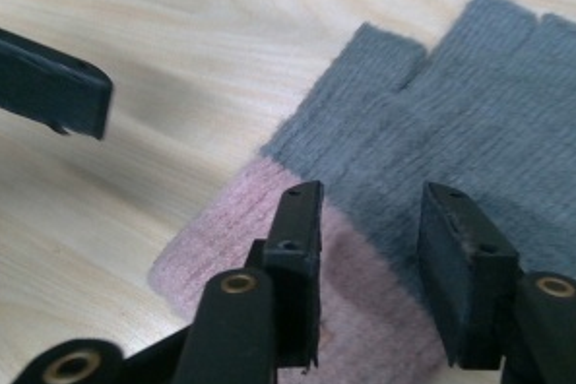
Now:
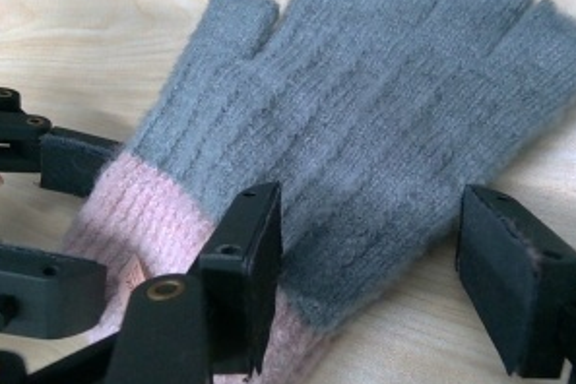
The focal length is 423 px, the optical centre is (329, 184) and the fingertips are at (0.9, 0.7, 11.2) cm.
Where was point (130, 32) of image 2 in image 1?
[223, 23]
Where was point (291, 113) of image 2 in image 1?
[441, 151]
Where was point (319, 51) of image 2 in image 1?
[467, 101]
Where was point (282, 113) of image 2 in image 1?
[432, 149]
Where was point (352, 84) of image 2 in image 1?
[499, 138]
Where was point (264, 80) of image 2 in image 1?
[416, 115]
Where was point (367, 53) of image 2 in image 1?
[514, 113]
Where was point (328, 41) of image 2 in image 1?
[476, 94]
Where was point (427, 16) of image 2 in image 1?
[572, 93]
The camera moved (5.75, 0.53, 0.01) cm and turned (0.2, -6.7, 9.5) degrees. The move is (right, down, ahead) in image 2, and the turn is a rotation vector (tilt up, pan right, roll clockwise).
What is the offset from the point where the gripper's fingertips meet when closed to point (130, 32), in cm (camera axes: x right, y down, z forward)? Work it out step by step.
In image 1: (223, 23)
Lens distortion: small
Corrected for the turn = (223, 23) rotated by (-0.2, 6.7, -9.5) degrees = (250, 44)
Disparity in x = 250 − 130 = 120 px
Pixels from centre = 250 − 329 = -79 px
Depth = (focal length × move right − pixels from centre × move ahead) ÷ disparity = (423 × 5.75 − (-79) × 0.01) ÷ 120 = (2432.25 − (-0.79)) ÷ 120 = 2433.04 ÷ 120 = 20.3 cm
Right of the camera = (x − centre x) × depth ÷ focal length = (130 − 329) × 20.3 ÷ 423 = -9.6 cm
Down from the camera = (y − centre y) × depth ÷ focal length = (32 − 184) × 20.3 ÷ 423 = -7.3 cm
Offset = (right, down, depth) − fingertips = (-9.6, -7.3, 20.3) − (0.9, 0.7, 11.2) = (-10.5, -8.0, 9.1) cm
If I closed now, would that point be between the fingertips? no
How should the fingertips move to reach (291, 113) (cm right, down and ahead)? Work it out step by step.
In image 1: (441, 151)
Lens distortion: small
Corrected for the turn = (441, 151) rotated by (-0.2, 6.7, -9.5) degrees = (488, 128)
Disparity in x = 488 − 291 = 197 px
Pixels from centre = 488 − 329 = 159 px
Depth = (focal length × move right − pixels from centre × move ahead) ÷ disparity = (423 × 5.75 − 159 × 0.01) ÷ 197 = (2432.25 − 1.59) ÷ 197 = 2430.66 ÷ 197 = 12.3 cm
Right of the camera = (x − centre x) × depth ÷ focal length = (291 − 329) × 12.3 ÷ 423 = -1.1 cm
Down from the camera = (y − centre y) × depth ÷ focal length = (113 − 184) × 12.3 ÷ 423 = -2.1 cm
Offset = (right, down, depth) − fingertips = (-1.1, -2.1, 12.3) − (0.9, 0.7, 11.2) = (-2.0, -2.8, 1.1) cm
If I closed now, would that point be between the fingertips? no
